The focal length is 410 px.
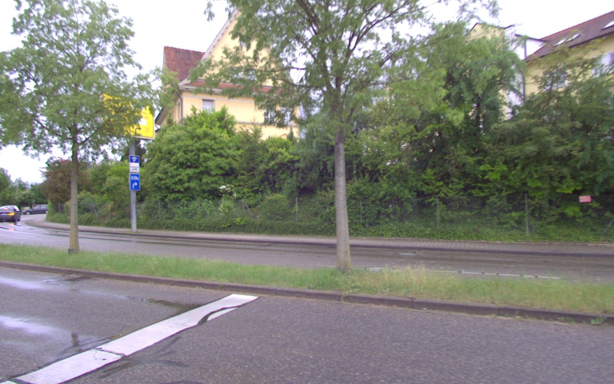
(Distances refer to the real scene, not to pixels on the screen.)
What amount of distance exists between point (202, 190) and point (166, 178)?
211cm

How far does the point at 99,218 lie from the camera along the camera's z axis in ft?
95.9

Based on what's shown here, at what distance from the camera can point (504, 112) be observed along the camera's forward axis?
15.2 m

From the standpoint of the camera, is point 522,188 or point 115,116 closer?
point 115,116

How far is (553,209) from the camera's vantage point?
619 inches

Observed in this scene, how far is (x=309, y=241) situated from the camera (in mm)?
18013

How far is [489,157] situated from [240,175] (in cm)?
1208

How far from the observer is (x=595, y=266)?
12.2 meters

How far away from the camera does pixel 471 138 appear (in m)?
16.6

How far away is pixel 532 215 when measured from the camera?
1655 cm

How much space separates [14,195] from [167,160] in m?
59.8

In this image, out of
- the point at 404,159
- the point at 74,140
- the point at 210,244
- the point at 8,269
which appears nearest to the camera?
the point at 74,140

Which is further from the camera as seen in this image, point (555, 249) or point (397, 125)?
point (397, 125)

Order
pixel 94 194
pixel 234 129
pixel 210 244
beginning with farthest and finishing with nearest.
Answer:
pixel 94 194
pixel 234 129
pixel 210 244

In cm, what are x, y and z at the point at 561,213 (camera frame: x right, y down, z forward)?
(938, 77, 1584)

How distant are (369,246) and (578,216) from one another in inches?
284

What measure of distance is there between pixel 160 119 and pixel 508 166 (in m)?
12.4

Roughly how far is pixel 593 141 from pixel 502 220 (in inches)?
149

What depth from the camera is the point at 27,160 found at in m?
10.6

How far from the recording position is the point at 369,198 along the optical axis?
1709 cm

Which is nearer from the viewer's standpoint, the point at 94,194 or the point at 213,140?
the point at 213,140

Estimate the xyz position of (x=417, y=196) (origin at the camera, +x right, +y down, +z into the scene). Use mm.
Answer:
(4435, 164, 16792)

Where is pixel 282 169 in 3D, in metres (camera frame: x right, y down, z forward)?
(-1.34, -1.13, 21.39)
